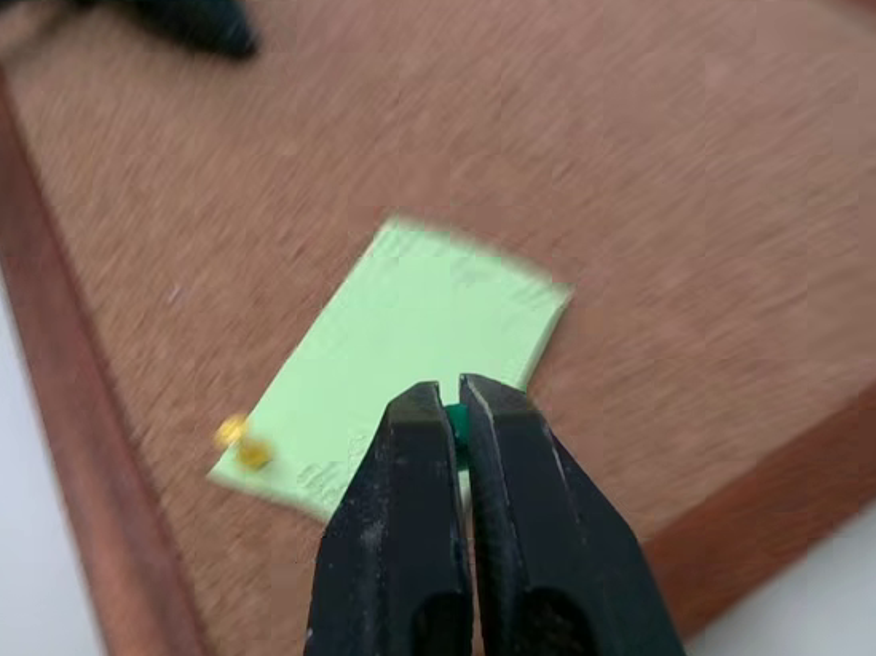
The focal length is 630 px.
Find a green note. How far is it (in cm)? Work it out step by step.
Pixel: (433, 308)
Edges: (307, 512), (492, 252)
Apparent size = sqrt((492 - 307)^2 + (512 - 252)^2) = 319 px
Physical size ≈ 8.0 cm
Depth = focal length * physical size / apparent size = 630 * 8.0 / 319 = 15.8 cm
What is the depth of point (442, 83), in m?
0.200
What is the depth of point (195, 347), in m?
0.157
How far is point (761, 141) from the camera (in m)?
0.179
